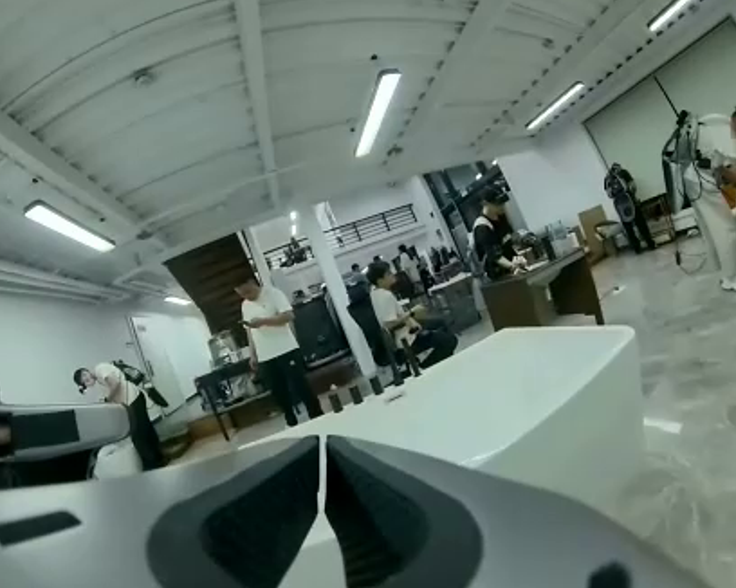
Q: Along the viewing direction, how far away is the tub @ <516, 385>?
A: 86.4 centimeters
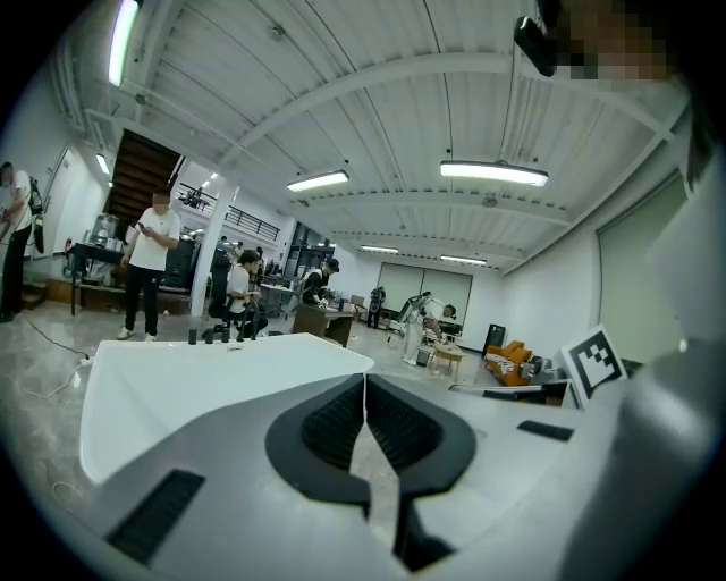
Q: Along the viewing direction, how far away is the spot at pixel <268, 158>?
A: 228.2 centimeters
